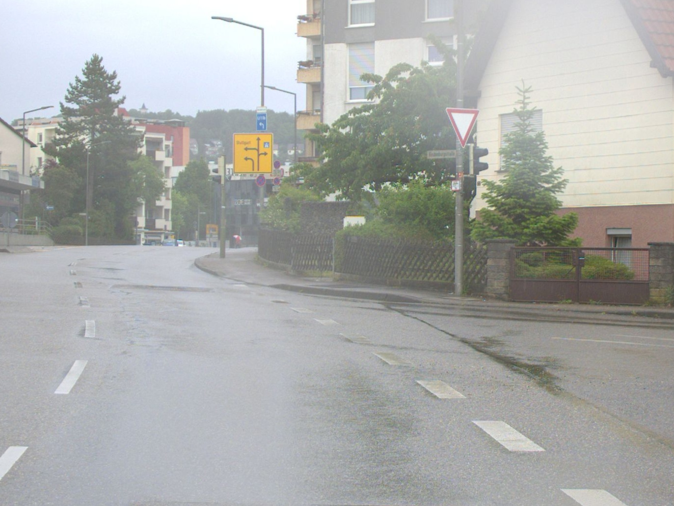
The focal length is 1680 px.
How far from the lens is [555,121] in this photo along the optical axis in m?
36.8

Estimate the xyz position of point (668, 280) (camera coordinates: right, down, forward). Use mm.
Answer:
(5682, 477, 28770)

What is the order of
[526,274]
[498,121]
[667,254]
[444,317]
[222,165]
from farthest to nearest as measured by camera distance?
[222,165]
[498,121]
[526,274]
[667,254]
[444,317]

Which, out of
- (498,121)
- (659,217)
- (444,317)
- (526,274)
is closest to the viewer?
(444,317)

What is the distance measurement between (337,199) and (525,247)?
22.1 meters

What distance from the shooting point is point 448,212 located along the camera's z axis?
36.2 metres

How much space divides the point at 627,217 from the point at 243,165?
97.6ft

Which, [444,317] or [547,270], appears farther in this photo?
[547,270]

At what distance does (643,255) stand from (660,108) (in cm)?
300

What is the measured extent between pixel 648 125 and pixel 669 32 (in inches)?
78.9

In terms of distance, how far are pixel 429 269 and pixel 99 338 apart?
46.9 feet

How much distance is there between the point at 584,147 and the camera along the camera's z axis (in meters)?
35.7

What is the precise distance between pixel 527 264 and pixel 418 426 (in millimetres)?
19124

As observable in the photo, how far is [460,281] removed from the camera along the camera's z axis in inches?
1276

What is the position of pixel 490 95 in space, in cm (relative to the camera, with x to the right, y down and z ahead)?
(354, -360, 3865)

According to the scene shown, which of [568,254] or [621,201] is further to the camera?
[621,201]

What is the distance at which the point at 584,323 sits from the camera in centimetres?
2468

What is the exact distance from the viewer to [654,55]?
110 ft

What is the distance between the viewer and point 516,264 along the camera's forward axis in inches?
1220

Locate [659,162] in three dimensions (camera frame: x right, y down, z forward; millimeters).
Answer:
(6395, -1774, 33331)

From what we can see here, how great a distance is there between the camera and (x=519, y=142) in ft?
124

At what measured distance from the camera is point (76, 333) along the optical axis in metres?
20.0

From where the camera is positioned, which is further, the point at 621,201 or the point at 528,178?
the point at 621,201
